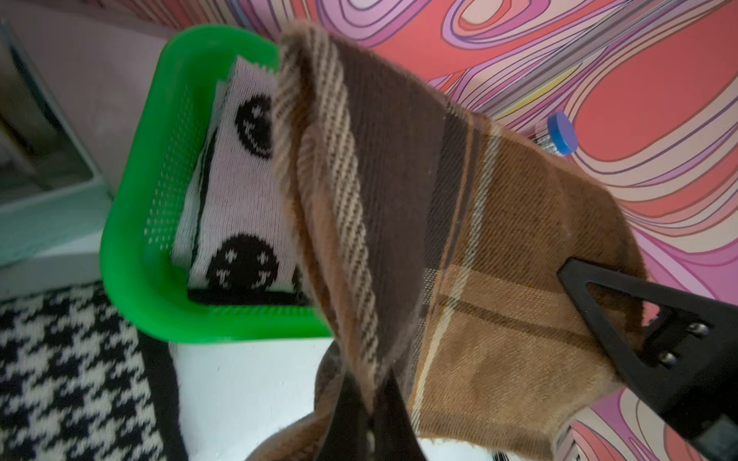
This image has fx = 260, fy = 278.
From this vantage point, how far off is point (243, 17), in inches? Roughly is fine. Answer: 13 in
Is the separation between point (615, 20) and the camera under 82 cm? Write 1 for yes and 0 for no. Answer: 1
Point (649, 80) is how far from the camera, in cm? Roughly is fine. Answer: 46 cm
